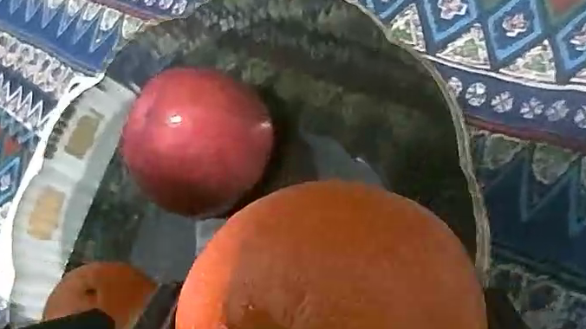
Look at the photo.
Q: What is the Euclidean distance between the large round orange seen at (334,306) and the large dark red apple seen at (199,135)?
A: Straight line: 160 millimetres.
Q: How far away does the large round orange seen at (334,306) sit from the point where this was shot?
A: The camera is 84 millimetres from the large round orange seen at (334,306).
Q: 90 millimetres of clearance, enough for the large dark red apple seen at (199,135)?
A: yes
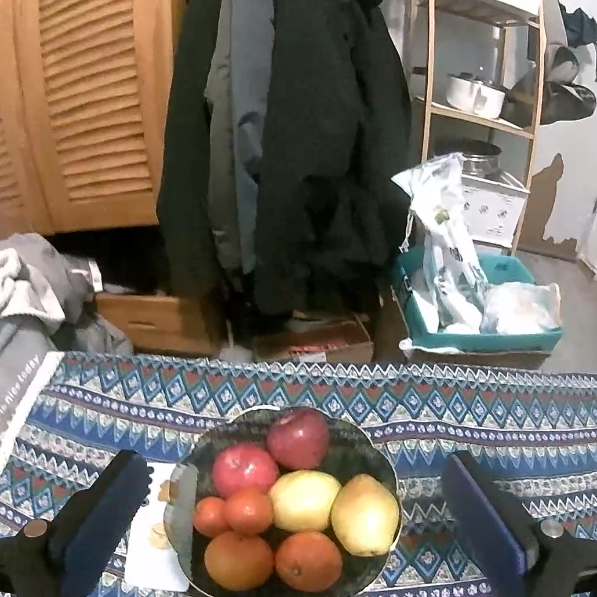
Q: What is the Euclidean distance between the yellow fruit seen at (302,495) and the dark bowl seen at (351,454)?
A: Straight line: 84 millimetres.
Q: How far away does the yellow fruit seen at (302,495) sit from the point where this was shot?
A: The camera is 327 millimetres from the yellow fruit seen at (302,495).
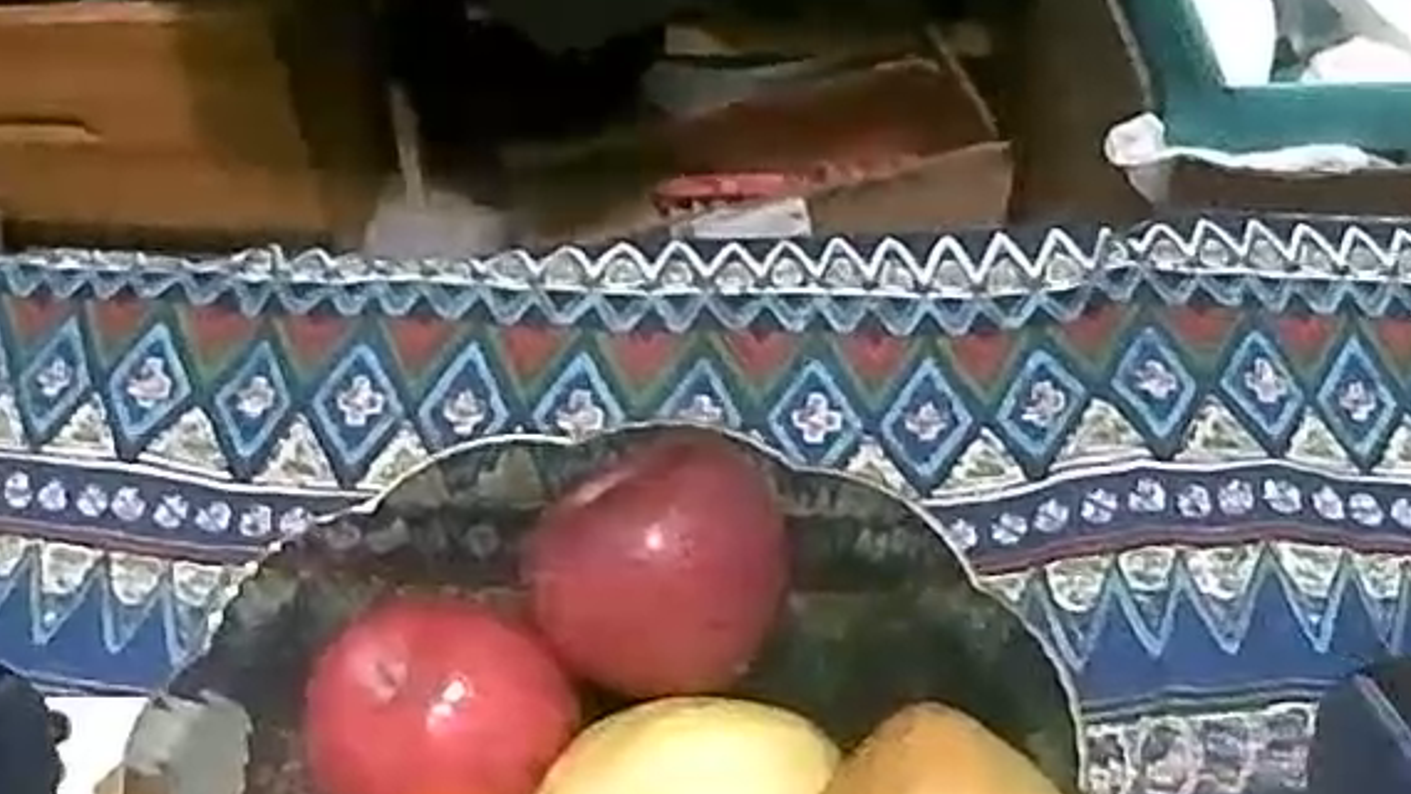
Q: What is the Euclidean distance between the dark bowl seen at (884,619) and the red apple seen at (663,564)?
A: Straight line: 68 millimetres.
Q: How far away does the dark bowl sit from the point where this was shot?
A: The camera is 388 millimetres from the dark bowl.
